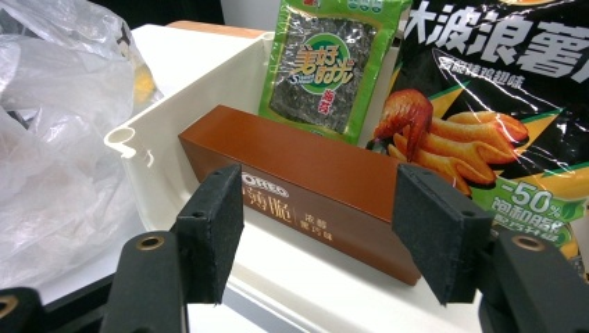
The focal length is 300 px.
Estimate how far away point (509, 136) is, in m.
0.156
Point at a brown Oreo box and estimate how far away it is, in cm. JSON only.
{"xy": [306, 188], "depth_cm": 17.6}
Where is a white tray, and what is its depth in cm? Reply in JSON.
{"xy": [160, 172], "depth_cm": 21.6}
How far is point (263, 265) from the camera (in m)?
0.199
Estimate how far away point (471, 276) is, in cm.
7.3
